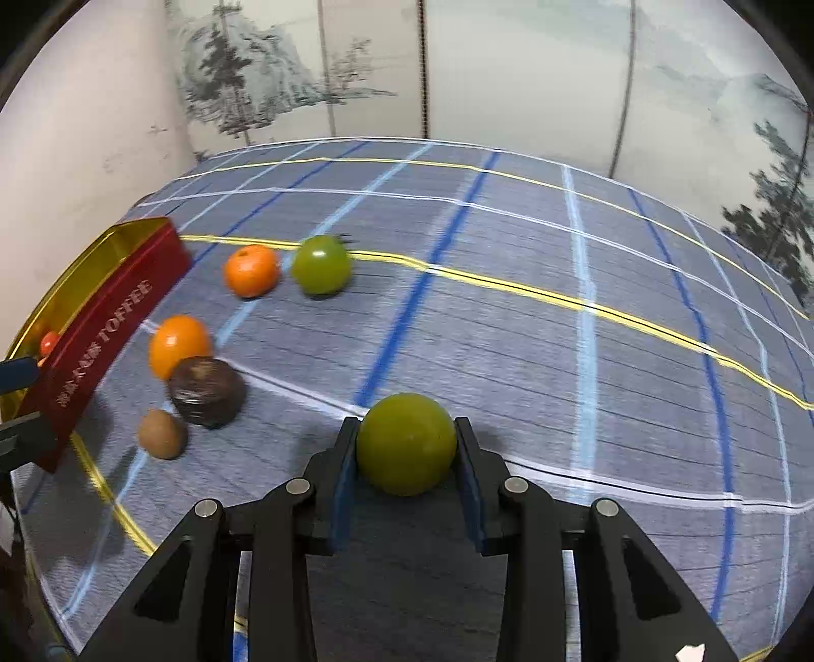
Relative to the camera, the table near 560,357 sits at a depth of 15 centimetres.
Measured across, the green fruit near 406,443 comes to 3 centimetres.
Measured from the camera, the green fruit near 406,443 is 9 centimetres away.
